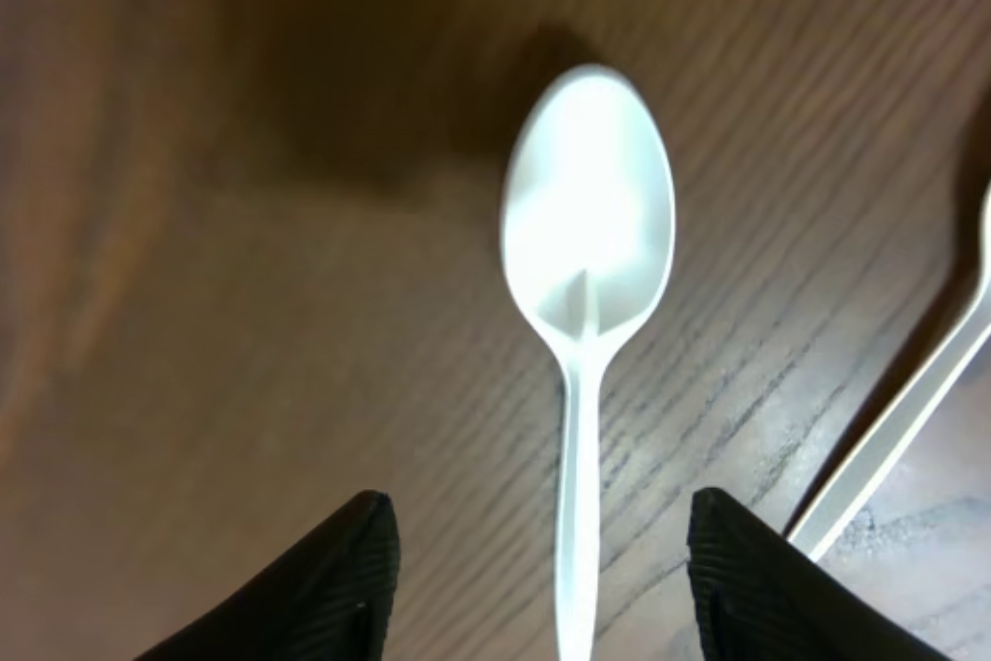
Operator: how far left or right do the fingers have to go to be in line with the spoon near (x=587, y=239)
[centimeters]
Robot: right 1.2 centimetres
Operator: how far forward must the claw go to be level with the spoon near (x=587, y=239)
[centimeters]
Robot: 6.2 centimetres
